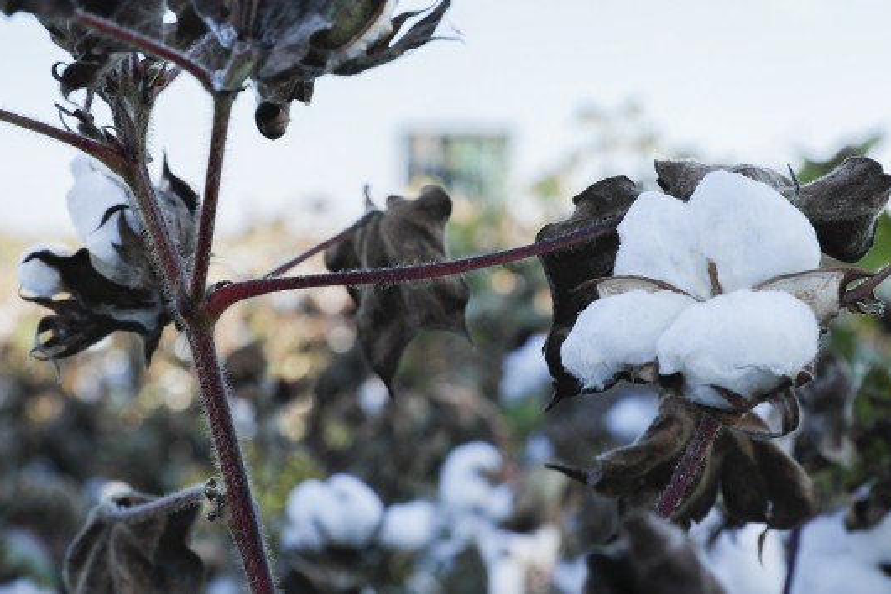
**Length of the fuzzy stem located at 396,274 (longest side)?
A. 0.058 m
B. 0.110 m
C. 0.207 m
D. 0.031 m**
B

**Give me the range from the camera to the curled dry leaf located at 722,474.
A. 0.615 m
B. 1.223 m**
A

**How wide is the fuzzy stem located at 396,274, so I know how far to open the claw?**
0.004 m

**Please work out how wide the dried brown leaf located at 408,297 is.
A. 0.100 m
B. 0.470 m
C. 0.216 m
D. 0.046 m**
D

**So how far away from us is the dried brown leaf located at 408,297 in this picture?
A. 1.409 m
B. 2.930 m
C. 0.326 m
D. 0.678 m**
D

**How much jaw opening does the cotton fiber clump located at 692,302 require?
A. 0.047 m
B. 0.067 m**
B

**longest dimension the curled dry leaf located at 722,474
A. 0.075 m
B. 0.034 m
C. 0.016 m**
A

